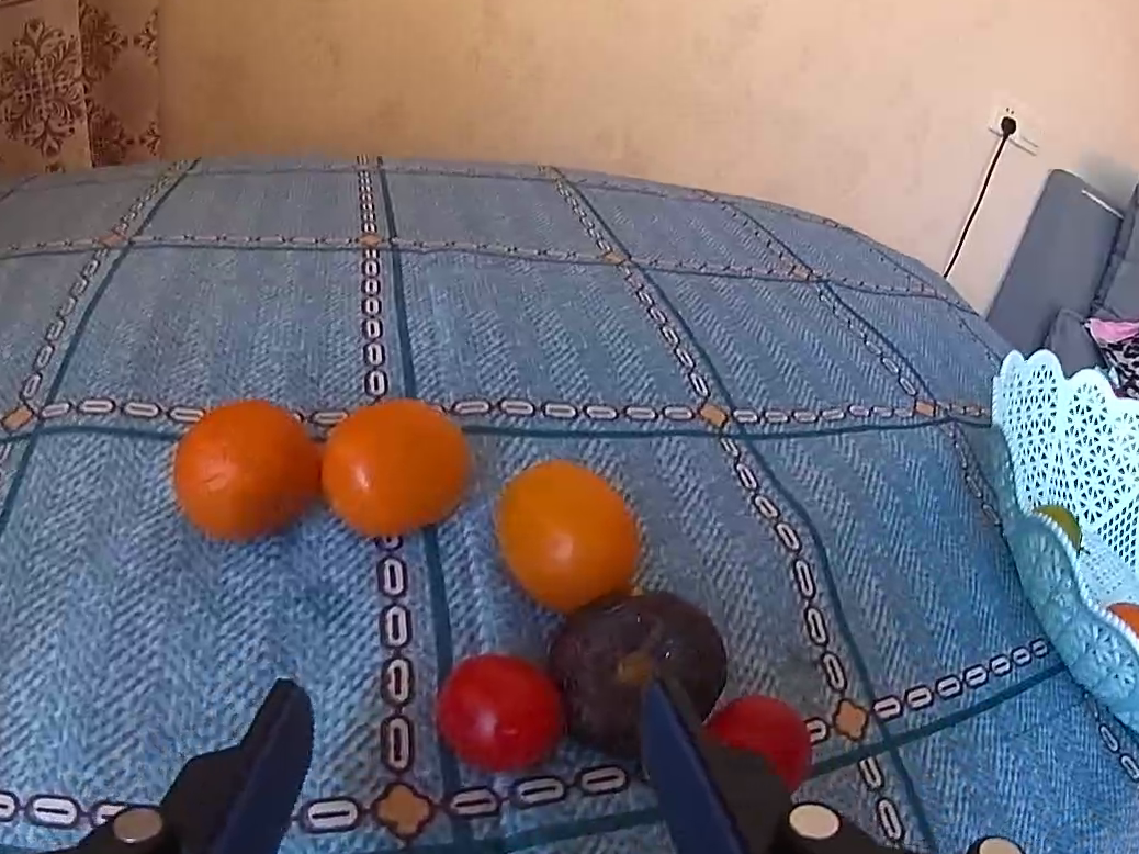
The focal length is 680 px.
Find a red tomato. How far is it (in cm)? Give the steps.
Pixel: (497, 710)
Edges: (443, 684), (557, 741)
Apparent span = sqrt((557 - 443)^2 + (741 - 684)^2) = 127 px
True span: about 2.7 cm
Distance from the camera = focal length * true span / apparent span = 680 * 2.7 / 127 = 14.5 cm
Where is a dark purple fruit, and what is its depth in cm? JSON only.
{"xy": [626, 641], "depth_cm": 14.6}
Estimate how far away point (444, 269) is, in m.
0.29
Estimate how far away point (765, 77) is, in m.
0.84
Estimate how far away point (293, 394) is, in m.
0.22
